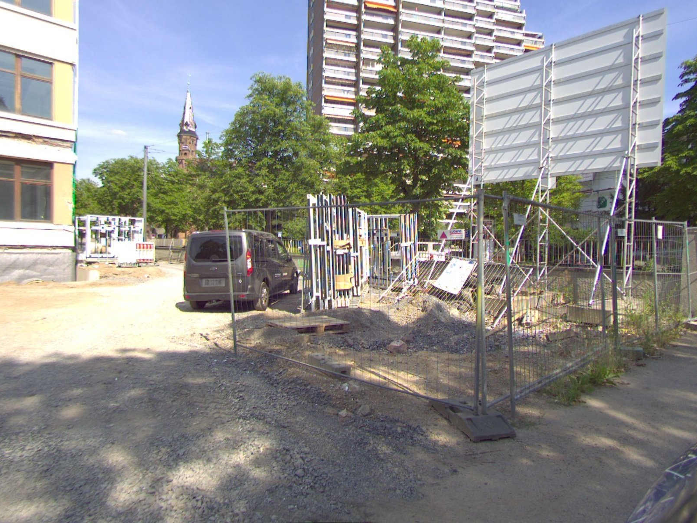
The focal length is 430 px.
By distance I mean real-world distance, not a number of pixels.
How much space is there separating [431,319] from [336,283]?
2.25 meters

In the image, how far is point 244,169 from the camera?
1163 inches

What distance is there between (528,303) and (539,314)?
3.90ft

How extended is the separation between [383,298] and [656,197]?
24995mm

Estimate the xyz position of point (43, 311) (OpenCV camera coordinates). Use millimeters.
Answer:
(-6458, 1027, 8911)

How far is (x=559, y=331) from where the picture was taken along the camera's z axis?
7.18 meters

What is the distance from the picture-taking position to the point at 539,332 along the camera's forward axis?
328 inches

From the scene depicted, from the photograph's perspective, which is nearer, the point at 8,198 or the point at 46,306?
the point at 46,306

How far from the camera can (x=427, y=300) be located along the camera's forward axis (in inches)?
344

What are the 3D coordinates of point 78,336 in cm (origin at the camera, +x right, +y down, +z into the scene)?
(-442, 118, 693)

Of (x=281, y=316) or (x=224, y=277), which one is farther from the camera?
(x=224, y=277)

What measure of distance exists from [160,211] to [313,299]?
39.4 m

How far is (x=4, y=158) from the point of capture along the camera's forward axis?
17.0 metres

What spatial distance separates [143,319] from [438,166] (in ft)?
46.1

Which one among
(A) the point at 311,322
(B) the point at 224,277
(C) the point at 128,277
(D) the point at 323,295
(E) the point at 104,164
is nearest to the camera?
(A) the point at 311,322

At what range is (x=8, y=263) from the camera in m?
17.0

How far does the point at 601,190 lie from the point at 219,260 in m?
44.4

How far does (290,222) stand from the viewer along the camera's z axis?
16.5ft

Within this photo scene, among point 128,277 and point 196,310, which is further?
point 128,277

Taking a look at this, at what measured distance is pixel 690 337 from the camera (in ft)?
24.9

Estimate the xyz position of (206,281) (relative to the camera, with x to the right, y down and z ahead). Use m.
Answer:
(-3.03, 0.41, 9.10)

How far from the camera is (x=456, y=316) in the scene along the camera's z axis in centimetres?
855

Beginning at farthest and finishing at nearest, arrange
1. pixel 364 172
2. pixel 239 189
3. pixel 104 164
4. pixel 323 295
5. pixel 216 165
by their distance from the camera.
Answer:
1. pixel 104 164
2. pixel 216 165
3. pixel 239 189
4. pixel 364 172
5. pixel 323 295
